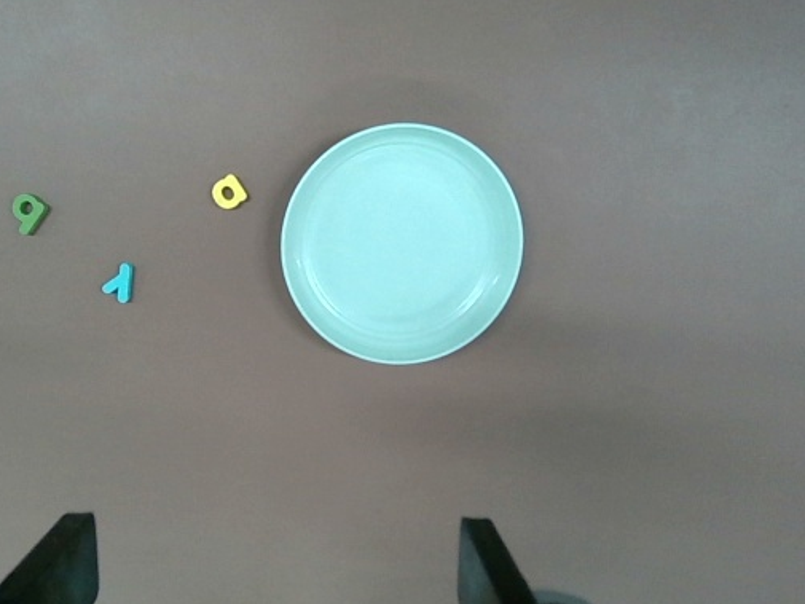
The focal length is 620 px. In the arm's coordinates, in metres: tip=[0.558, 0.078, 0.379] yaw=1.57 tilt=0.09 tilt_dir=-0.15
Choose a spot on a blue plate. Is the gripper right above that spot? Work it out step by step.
Blue plate: at (404, 220)
Where the gripper would land: (313, 287)
Offset right in the picture: about 0.077 m
Offset up in the picture: about 0.056 m
Picture right, in the arm's axes = (cos(yaw), sin(yaw)) = (cos(1.57), sin(1.57)) = (0.001, 1.000)
Picture up, in the arm's axes = (-sin(yaw), cos(yaw)) = (-1.000, 0.001)
Move = offset right * picture right + offset up * picture up = 0.077 * (0.001, 1.000) + 0.056 * (-1.000, 0.001) = (-0.056, 0.077) m
Goal = tip + move = (0.558, 0.078) + (-0.056, 0.077) = (0.502, 0.155) m
Length of the move = sqrt((-0.056)^2 + 0.077^2) = 0.095 m
Lined up (within 0.02 m)? 0.095 >= 0.02, so no
